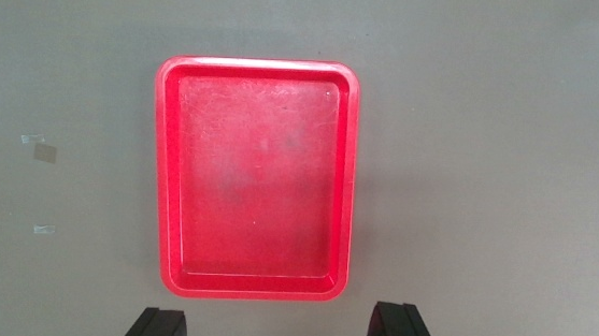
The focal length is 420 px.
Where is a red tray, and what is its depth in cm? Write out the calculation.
Pixel: (257, 134)
Edge pixels: (251, 297), (258, 59)
Apparent span = sqrt((258 - 251)^2 + (297 - 59)^2) = 238 px
Real span: about 32.7 cm
Distance = focal length * real span / apparent span = 420 * 32.7 / 238 = 57.7 cm
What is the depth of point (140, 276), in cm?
61.3
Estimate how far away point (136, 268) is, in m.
0.610
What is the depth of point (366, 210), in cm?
60.1
